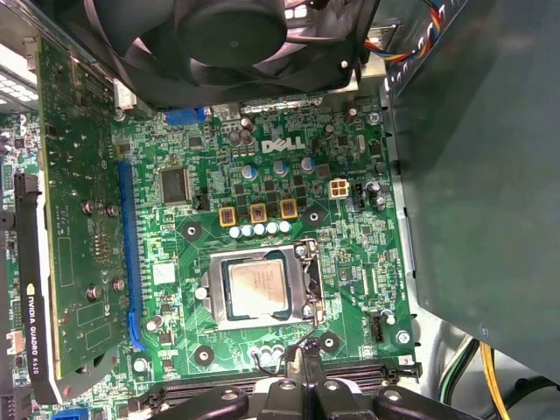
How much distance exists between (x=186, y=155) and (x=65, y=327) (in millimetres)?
116

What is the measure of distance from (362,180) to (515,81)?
0.111 meters

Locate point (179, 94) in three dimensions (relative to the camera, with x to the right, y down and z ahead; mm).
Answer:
(-45, -54, 156)

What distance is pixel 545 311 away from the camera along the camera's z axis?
103 millimetres

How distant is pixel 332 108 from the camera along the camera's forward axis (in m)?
0.208

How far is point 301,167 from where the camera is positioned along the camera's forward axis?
0.207 metres

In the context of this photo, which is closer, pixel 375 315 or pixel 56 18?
pixel 56 18

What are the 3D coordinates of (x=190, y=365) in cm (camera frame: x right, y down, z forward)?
(-5.3, 9.0, 20.7)

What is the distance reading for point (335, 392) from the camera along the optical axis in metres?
0.097

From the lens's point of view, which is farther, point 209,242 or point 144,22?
point 209,242

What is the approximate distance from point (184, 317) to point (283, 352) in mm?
63

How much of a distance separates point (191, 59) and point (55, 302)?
0.114 m

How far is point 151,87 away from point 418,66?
12.7cm

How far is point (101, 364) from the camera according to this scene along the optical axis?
17.3 cm

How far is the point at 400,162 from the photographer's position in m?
0.219

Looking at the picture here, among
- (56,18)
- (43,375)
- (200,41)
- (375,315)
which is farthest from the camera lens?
(375,315)

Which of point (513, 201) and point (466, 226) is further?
point (466, 226)

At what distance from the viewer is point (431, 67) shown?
0.158m

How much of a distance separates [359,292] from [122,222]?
146mm

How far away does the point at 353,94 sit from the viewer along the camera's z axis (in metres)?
0.191

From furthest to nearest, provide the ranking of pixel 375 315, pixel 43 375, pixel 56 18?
pixel 375 315 > pixel 43 375 > pixel 56 18

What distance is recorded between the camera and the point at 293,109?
21.6 cm

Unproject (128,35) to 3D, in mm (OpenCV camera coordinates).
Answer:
(-52, -62, 118)
